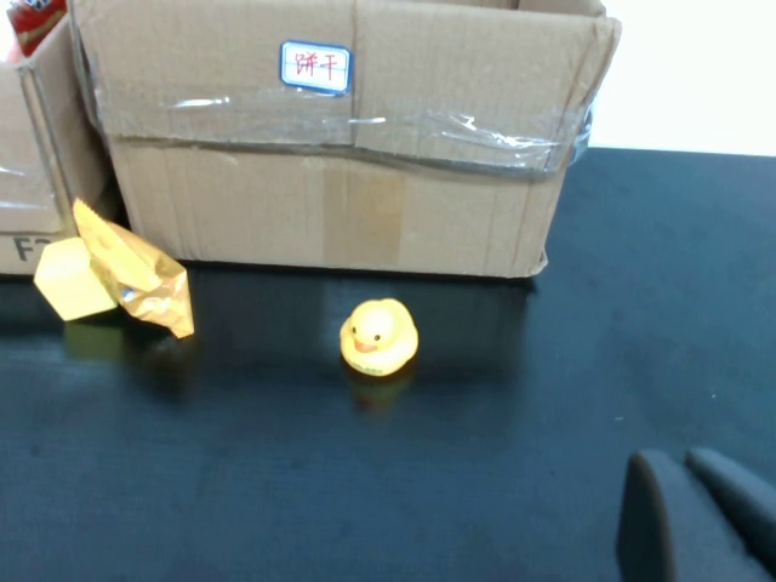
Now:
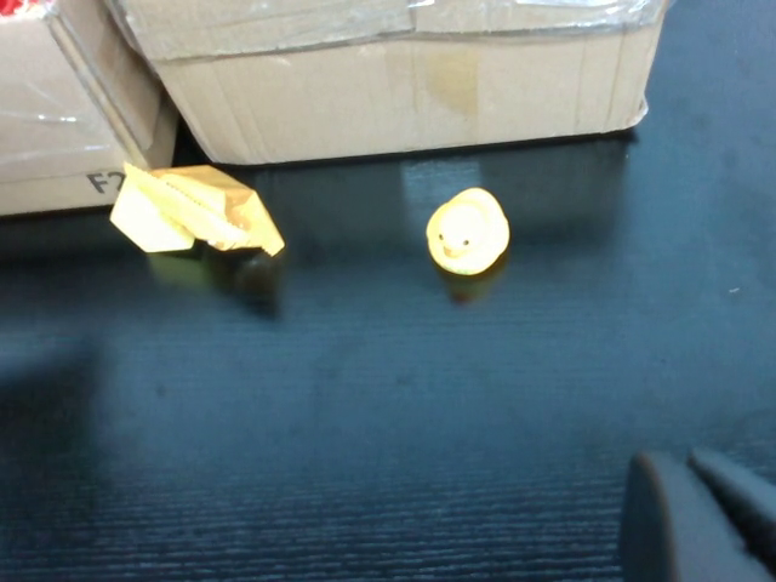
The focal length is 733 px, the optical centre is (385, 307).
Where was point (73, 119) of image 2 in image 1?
[18, 173]
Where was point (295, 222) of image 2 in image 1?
[212, 318]
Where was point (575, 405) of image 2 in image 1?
[466, 505]
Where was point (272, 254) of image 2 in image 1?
[180, 336]
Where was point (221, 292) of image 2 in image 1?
[124, 365]
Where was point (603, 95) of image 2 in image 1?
[510, 240]
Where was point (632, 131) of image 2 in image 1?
[532, 281]
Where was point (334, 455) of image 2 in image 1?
[212, 530]
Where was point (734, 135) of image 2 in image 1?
[621, 296]
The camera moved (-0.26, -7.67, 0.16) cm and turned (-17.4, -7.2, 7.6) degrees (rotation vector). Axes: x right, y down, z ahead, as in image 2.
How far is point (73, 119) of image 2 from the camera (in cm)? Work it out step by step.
In image 1: (18, 173)
Lens distortion: small
Corrected for the turn = (18, 173) rotated by (17.4, 7.2, -7.6) degrees = (69, -14)
Disparity in y = -14 - 119 = -133 px
Pixels from centre = -14 - 307 = -321 px
Depth = (focal length × move down - pixels from centre × move ahead) / disparity = (733 × (-7.67) - (-321) × 0.16) / (-133) = (-5622.11 - (-51.36)) / (-133) = -5570.75 / (-133) = 41.9 cm
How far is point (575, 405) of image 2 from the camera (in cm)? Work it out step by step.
In image 1: (466, 505)
Lens distortion: small
Corrected for the turn = (466, 505) rotated by (17.4, 7.2, -7.6) degrees = (568, 262)
Disparity in y = 262 - 405 = -143 px
Pixels from centre = 262 - 307 = -45 px
Depth = (focal length × move down - pixels from centre × move ahead) / disparity = (733 × (-7.67) - (-45) × 0.16) / (-143) = (-5622.11 - (-7.2)) / (-143) = -5614.91 / (-143) = 39.3 cm
